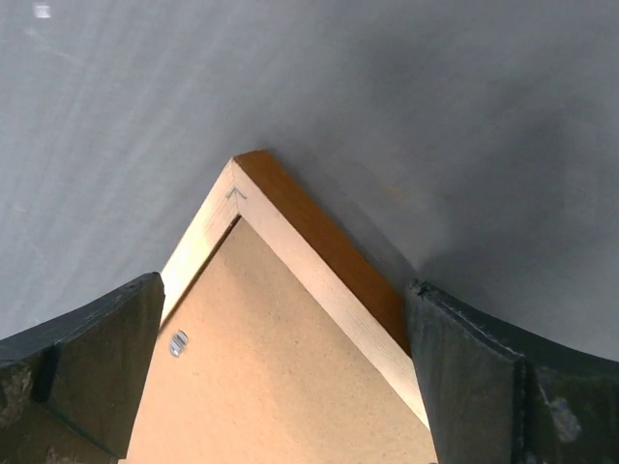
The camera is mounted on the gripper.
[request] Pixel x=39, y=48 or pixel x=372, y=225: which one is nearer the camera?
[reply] pixel x=372, y=225
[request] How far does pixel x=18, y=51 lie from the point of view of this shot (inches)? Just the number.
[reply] 9.3
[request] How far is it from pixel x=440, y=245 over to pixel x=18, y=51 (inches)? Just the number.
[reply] 10.3
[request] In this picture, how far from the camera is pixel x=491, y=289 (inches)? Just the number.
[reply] 5.3
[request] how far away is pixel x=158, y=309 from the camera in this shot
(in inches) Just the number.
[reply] 5.7
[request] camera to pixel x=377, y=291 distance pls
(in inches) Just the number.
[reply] 5.8
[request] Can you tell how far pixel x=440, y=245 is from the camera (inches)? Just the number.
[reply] 5.5
